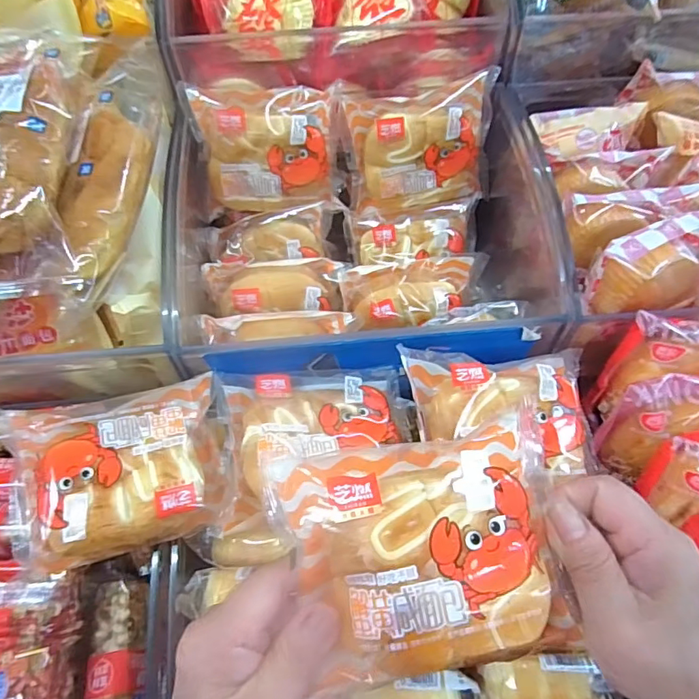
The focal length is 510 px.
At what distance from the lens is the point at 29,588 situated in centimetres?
32.8

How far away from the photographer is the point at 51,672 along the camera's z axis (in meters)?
0.305

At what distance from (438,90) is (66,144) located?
31.0 cm

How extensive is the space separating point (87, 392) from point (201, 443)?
4.99 inches

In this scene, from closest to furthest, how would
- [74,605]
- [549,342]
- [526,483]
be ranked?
[526,483], [74,605], [549,342]

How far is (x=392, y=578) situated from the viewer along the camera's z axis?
220 mm

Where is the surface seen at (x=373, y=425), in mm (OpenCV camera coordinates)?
(16, 52, 349)

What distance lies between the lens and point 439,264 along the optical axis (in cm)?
46.8

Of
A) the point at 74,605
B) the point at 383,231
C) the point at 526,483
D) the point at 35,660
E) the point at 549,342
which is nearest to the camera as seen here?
the point at 526,483

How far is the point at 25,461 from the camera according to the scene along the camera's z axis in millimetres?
332

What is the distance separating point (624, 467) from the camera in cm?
39.0

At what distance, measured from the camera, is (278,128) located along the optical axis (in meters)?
0.438

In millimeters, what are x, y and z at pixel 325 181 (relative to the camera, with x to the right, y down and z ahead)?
(-22, -158, 483)

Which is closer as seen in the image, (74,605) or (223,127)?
(74,605)

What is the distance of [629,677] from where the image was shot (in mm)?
218

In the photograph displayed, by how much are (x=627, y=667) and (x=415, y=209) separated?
0.402 m

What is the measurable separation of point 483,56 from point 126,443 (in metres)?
0.455

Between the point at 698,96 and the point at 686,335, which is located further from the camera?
the point at 698,96

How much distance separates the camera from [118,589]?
1.179 feet

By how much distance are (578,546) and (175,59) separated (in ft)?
1.515

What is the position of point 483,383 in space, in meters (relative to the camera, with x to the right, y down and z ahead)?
(0.087, 0.022, 0.334)

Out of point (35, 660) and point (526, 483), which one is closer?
point (526, 483)

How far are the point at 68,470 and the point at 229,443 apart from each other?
9.7 centimetres
